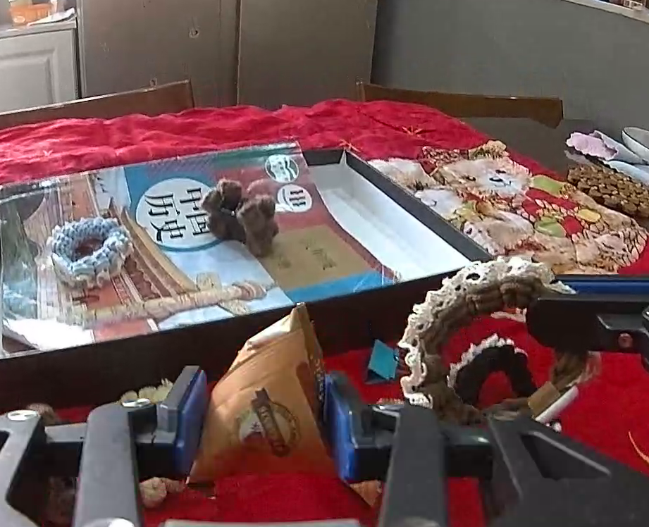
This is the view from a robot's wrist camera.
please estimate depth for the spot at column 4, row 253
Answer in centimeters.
32.5 centimeters
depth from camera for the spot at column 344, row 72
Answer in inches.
62.9 inches
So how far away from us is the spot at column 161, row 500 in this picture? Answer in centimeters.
19.8 centimeters
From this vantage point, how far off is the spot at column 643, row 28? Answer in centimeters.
85.0 centimeters
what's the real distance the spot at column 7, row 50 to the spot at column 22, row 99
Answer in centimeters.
18.1 centimeters
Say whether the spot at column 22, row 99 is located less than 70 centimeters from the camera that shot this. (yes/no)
No
